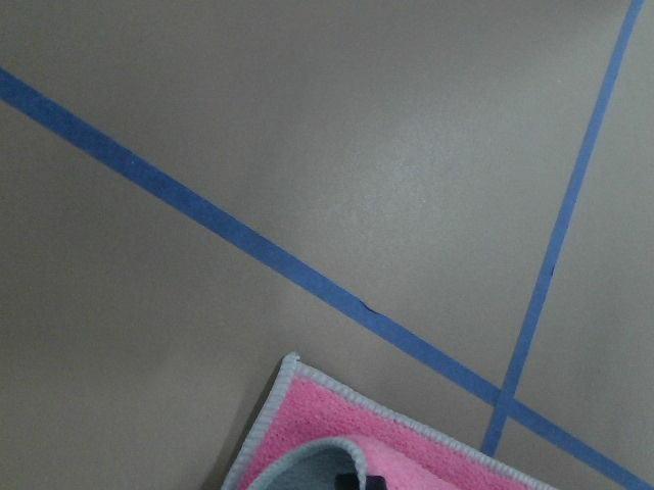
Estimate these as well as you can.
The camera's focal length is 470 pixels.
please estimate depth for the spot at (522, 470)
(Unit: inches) 10
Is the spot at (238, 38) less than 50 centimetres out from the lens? Yes.
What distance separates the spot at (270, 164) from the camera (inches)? 9
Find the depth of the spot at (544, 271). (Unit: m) 0.28
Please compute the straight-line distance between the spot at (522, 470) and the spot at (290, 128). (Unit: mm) 217
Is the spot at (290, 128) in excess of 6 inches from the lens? Yes.
